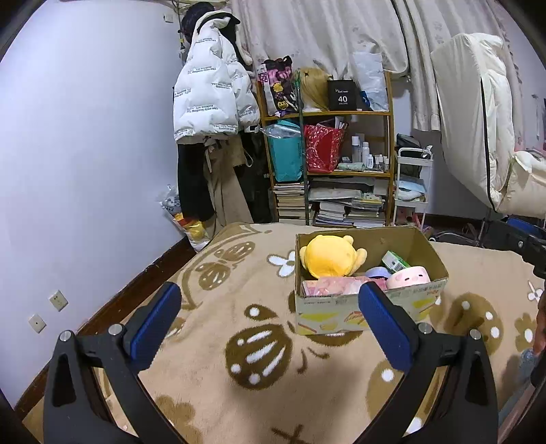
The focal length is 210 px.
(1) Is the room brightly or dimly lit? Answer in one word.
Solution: Brightly
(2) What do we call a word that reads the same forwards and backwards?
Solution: A word that reads the same in both directions is called a palindrome.
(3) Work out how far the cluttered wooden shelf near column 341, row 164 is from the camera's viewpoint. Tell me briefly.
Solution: Its depth is about 108.1 centimetres.
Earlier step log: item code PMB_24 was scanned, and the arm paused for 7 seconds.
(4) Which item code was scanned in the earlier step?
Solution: PMB_24
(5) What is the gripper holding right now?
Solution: Nothing
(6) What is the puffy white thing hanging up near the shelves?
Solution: A white jacket
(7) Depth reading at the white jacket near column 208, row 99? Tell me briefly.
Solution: The camera is 76.8 centimetres from the white jacket near column 208, row 99.
